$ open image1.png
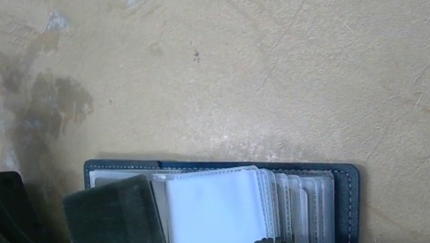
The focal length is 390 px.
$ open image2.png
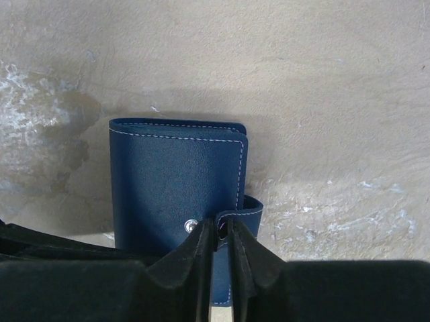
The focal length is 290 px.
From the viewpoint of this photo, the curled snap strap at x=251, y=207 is 16.8 cm away.
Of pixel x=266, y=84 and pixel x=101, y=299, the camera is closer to pixel x=101, y=299.
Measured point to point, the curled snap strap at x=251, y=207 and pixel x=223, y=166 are 3.8 cm apart.
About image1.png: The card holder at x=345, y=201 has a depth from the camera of 14.9 cm.
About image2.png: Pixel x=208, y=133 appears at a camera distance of 14.2 cm.
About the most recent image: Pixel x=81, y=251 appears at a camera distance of 13.2 cm.
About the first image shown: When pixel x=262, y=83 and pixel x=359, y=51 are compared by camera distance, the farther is pixel x=262, y=83.
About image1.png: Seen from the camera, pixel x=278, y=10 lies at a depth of 17.5 cm.
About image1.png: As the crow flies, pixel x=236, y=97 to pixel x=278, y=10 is 4.3 cm.
